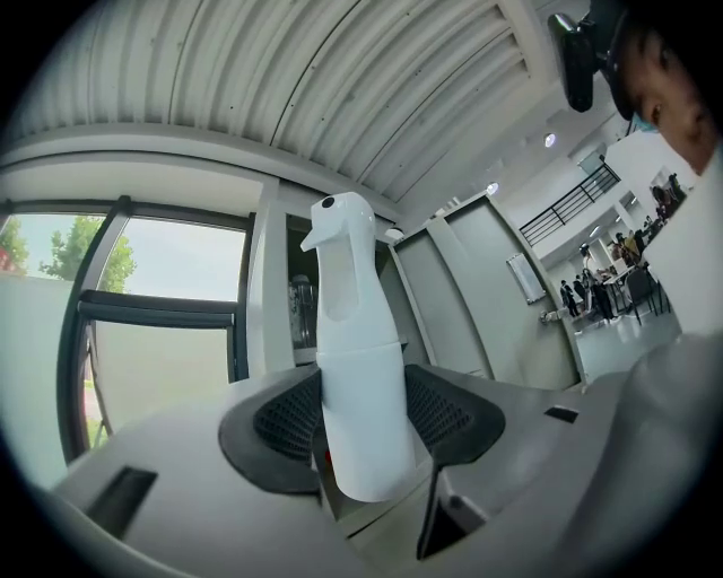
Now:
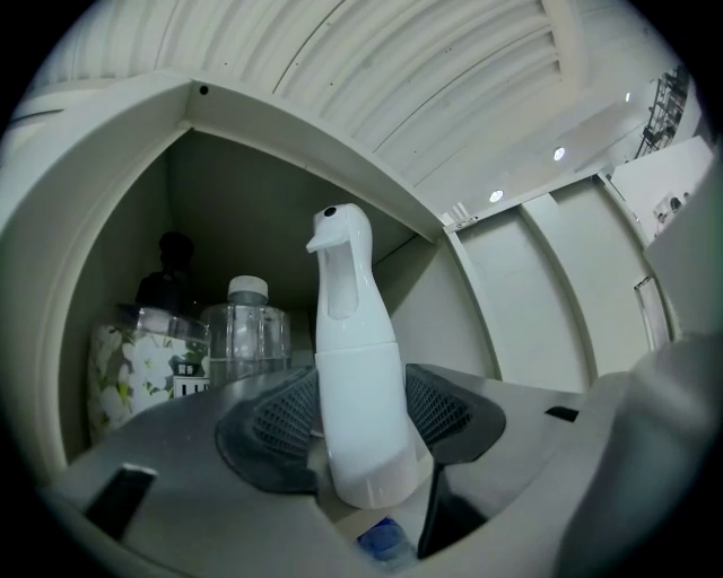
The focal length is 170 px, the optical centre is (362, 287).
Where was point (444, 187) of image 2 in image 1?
[430, 193]
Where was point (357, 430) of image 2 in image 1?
moved
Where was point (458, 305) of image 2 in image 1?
[397, 281]
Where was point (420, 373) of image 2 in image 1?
on the gripper
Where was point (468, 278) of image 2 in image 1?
[397, 268]
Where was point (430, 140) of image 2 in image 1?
[413, 153]
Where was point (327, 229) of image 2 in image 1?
moved
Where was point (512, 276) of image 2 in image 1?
[421, 264]
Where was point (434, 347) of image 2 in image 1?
[390, 304]
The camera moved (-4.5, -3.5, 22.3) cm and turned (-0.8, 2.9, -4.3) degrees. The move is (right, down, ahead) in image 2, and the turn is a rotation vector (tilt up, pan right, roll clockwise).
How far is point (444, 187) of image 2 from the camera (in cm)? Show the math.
Match in image 1: (430, 193)
Lens distortion: too large to triangulate
Estimated depth ≈ 115.5 cm
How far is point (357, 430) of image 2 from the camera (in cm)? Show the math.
Match in image 1: it moved, so can't triangulate
Estimated depth ≈ 7.4 cm
